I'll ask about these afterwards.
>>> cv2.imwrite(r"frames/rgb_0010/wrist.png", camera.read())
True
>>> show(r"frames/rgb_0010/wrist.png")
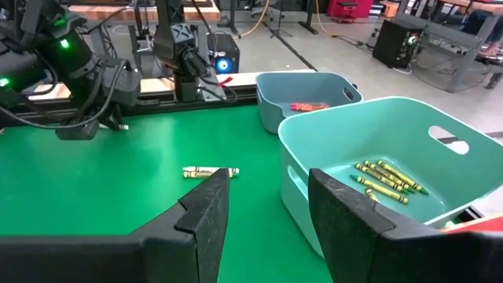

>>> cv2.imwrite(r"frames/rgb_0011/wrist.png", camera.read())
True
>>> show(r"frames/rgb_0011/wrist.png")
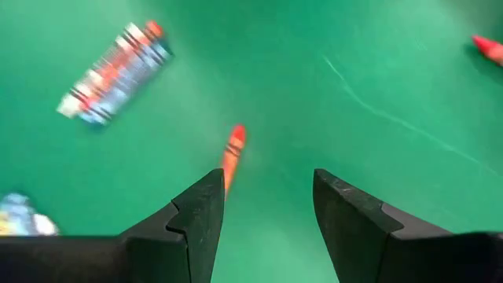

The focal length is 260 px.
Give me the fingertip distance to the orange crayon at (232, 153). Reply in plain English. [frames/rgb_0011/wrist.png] From the end effector fingertips to the orange crayon at (232, 153) it is 7.9 cm.
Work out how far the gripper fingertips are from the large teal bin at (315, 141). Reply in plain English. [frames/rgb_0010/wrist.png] The separation between the fingertips and the large teal bin at (315, 141) measures 30.2 cm.
